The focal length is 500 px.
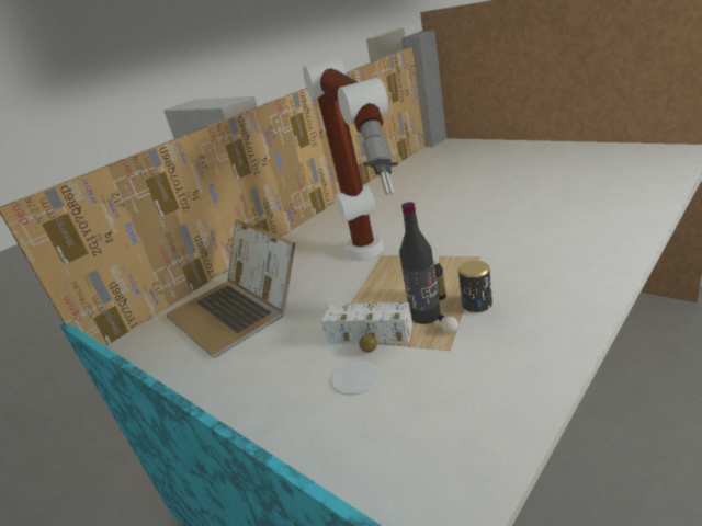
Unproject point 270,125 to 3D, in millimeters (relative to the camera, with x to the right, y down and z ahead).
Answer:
(-276, -471, 1719)

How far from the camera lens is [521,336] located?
1.111 meters

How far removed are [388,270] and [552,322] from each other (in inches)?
19.70

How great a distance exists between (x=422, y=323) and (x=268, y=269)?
474mm

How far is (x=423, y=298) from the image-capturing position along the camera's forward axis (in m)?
1.182

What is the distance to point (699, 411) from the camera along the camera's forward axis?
5.401ft

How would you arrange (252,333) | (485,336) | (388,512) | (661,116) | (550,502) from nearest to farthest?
(388,512) < (485,336) < (252,333) < (550,502) < (661,116)

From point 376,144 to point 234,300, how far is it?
634 mm

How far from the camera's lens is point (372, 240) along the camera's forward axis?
1.578 metres

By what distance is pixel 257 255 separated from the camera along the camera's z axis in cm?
146.7

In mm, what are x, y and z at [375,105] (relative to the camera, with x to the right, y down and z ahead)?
(60, -381, 1218)

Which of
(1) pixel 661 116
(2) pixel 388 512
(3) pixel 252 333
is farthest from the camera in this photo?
(1) pixel 661 116

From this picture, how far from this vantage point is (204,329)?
137.8cm

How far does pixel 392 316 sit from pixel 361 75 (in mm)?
1227

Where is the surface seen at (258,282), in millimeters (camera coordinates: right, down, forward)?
(-269, 56, 1462)

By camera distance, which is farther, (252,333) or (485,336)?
(252,333)

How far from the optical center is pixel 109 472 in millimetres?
1929

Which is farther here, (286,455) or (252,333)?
(252,333)

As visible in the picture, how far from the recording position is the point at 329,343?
1225 mm

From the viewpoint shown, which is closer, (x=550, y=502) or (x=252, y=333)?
(x=252, y=333)

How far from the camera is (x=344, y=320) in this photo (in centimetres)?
117.7

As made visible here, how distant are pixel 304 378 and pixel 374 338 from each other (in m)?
0.184

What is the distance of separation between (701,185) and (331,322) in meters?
1.579
